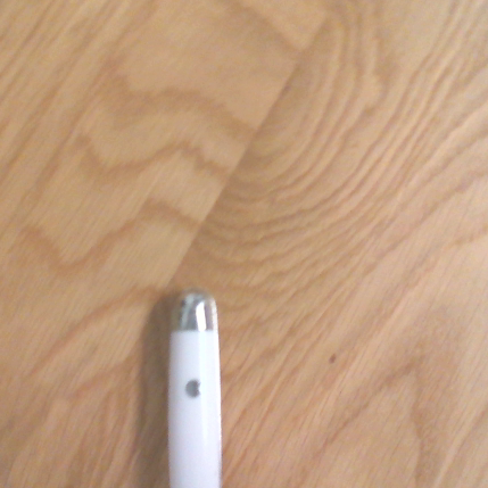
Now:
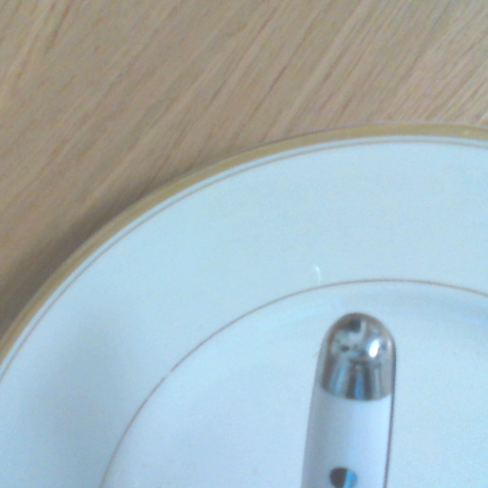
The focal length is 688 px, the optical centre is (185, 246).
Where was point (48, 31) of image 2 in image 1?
out of view
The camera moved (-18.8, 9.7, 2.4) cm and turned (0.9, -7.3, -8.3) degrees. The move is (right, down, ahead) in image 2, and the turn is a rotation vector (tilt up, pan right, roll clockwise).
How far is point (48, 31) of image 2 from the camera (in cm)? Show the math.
Match in image 1: out of view, so can't triangulate
Estimated depth: about 21.7 cm
